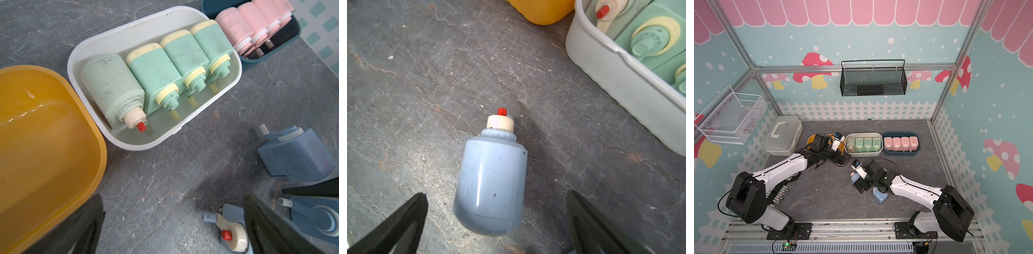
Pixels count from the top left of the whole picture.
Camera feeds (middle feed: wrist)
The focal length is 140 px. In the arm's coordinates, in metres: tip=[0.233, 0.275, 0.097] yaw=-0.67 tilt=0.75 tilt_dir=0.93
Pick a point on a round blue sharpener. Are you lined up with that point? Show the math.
Round blue sharpener: at (490, 180)
Spot straight below the gripper: (496, 203)
Gap right in the image ≈ -0.004 m
Gap up in the image ≈ 0.013 m
Image right, in the arm's axes = (cos(yaw), sin(yaw)) = (cos(-0.67), sin(-0.67)) = (0.784, -0.621)
Image up, in the arm's axes = (-sin(yaw), cos(yaw)) = (0.621, 0.784)
Move = gap right × image right + gap up × image up = -0.004 × (0.784, -0.621) + 0.013 × (0.621, 0.784) = (0.005, 0.013) m
Target = tip + move = (0.233, 0.275) + (0.005, 0.013) = (0.238, 0.288) m
Length of the move = √(0.005² + 0.013²) = 0.014 m
Lined up (within 0.02 m)? 0.014 < 0.02, so yes
